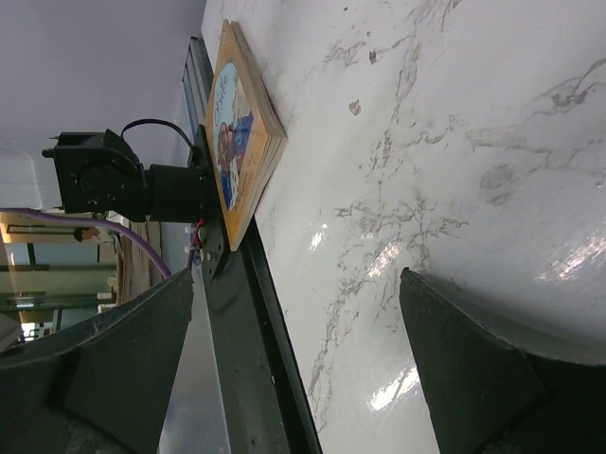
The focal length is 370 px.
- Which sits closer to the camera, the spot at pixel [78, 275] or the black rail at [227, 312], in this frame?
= black rail at [227, 312]
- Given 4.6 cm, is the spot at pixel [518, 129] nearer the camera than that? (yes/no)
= No.
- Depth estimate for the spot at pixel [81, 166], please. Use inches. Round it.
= 13
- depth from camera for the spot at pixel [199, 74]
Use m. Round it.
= 0.53
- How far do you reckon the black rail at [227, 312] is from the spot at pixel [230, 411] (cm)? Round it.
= 9
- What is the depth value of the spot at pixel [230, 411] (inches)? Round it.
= 13
